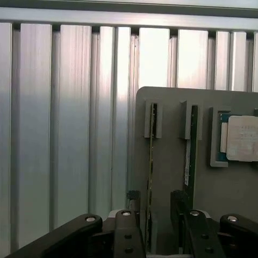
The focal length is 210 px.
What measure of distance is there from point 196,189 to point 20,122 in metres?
0.191

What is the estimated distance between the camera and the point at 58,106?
8.77 inches

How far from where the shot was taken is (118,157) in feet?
0.719

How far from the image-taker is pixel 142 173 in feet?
0.684

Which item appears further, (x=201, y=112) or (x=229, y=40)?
(x=229, y=40)

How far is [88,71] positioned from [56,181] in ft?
0.385

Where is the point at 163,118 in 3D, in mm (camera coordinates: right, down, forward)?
(34, -11, 207)

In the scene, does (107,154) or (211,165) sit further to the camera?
(107,154)

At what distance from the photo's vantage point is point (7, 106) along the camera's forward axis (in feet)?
0.733

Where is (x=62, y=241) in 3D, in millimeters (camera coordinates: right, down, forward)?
(-26, 44, 84)

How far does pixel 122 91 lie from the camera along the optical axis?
21.9 cm

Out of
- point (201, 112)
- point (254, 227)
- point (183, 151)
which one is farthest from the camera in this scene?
point (183, 151)

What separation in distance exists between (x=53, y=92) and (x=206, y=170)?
0.573 feet

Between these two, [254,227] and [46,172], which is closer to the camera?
[254,227]

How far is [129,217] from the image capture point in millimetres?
102

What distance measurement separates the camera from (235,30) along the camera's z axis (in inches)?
8.40

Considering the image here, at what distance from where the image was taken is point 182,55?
0.216m

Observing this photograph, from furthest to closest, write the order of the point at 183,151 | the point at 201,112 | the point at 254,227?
the point at 183,151
the point at 201,112
the point at 254,227

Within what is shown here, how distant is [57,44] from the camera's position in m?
0.224

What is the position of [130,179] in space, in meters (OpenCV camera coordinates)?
(0.002, 0.052, 0.218)

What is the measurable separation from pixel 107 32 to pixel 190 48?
0.287ft

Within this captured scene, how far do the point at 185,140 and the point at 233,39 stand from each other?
118 mm

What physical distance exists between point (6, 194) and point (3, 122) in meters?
0.074
